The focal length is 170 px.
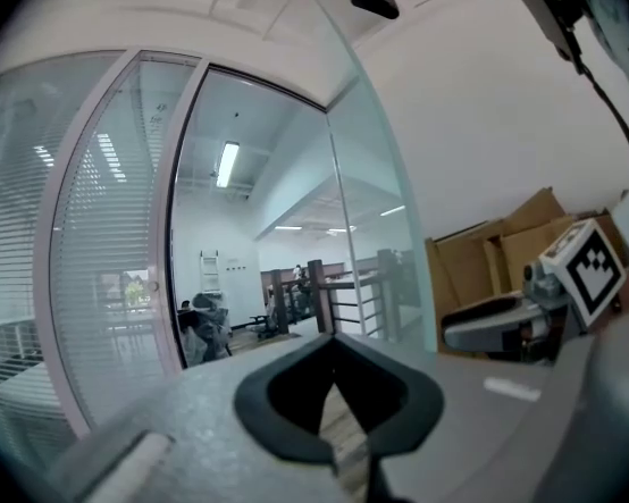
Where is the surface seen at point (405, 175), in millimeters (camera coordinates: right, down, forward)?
(544, -457, 893)

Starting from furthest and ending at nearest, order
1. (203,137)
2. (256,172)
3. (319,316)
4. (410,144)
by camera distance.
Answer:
(256,172)
(203,137)
(319,316)
(410,144)

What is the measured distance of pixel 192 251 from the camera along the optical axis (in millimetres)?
3020

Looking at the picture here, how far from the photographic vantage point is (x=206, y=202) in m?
3.329

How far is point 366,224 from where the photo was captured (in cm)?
98.9

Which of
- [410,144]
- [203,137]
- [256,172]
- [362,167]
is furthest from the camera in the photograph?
[256,172]

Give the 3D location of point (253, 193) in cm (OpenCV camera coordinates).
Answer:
(-137.3, -130.1, 363.6)

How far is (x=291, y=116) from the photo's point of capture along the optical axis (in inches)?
89.94

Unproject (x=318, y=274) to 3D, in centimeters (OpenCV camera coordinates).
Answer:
(4.7, 26.9, 200.4)

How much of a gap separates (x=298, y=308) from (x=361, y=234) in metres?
2.941

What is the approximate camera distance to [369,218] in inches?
40.33

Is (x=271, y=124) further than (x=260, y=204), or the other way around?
(x=260, y=204)

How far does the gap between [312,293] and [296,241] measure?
6.715 ft

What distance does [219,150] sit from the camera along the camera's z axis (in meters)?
2.600

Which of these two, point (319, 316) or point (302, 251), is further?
point (302, 251)

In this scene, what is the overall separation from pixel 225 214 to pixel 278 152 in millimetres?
1818

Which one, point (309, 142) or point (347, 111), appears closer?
point (347, 111)

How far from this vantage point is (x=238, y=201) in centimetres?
375.7

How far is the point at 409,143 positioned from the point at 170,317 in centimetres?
139.0

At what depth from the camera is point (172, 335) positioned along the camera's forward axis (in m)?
0.386

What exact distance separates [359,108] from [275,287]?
290.3 cm

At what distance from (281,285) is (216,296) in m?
1.714

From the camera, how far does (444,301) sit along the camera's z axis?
0.552 m
